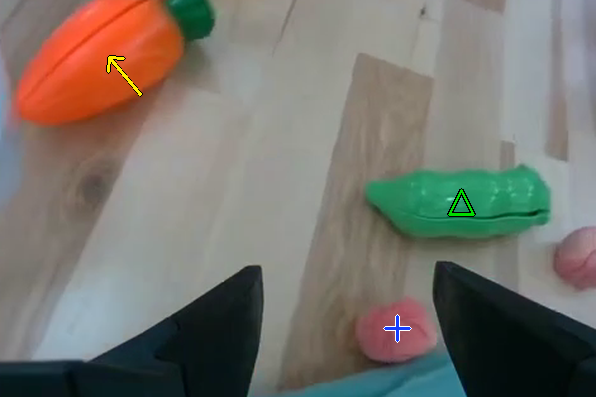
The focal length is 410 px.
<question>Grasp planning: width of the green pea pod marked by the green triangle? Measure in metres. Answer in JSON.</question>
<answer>{"answer_m": 0.029}</answer>
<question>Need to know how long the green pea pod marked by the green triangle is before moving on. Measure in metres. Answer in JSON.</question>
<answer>{"answer_m": 0.084}</answer>
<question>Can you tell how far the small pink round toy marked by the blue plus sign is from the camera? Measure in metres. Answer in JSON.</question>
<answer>{"answer_m": 0.154}</answer>
